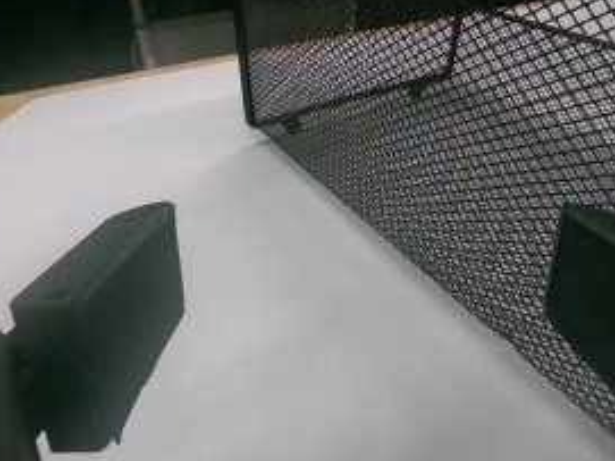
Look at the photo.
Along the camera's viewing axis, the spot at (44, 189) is 29.2 cm out.
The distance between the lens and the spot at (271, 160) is 31.1 cm.
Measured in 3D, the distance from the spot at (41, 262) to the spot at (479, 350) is 20.0 cm.
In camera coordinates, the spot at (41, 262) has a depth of 23.7 cm.
